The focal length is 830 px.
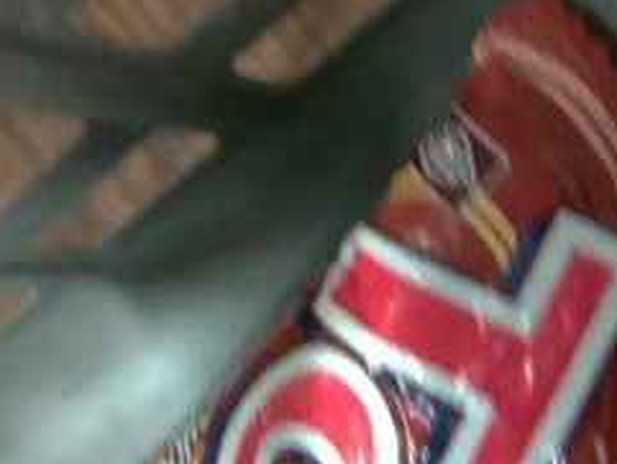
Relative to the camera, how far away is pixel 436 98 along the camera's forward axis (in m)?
0.105

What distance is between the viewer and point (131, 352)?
13.0 cm

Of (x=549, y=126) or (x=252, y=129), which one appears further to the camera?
(x=252, y=129)

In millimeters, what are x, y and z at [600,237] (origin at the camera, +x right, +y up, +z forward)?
(29, 0, 86)

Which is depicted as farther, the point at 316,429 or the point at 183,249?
the point at 183,249

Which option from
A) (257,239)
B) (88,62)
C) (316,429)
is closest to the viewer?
(88,62)

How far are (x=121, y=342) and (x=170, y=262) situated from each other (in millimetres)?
17

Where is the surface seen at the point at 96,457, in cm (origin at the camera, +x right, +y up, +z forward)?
(-3.5, -3.7, 13.6)

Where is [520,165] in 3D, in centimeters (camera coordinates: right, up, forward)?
(2.2, 0.7, 8.8)

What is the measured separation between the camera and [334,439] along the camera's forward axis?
0.315ft

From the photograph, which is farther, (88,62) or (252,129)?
(252,129)

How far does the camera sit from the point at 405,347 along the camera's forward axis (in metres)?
0.092

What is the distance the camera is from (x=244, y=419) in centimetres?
10.1

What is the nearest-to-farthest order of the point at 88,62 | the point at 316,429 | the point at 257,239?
the point at 88,62
the point at 316,429
the point at 257,239

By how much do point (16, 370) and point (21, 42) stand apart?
0.090 metres

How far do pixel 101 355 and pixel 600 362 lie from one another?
7.9cm

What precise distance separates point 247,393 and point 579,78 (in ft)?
0.171

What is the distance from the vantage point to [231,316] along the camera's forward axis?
0.121 metres

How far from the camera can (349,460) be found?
95 millimetres

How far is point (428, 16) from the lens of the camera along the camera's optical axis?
0.102 m

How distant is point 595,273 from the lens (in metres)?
0.086
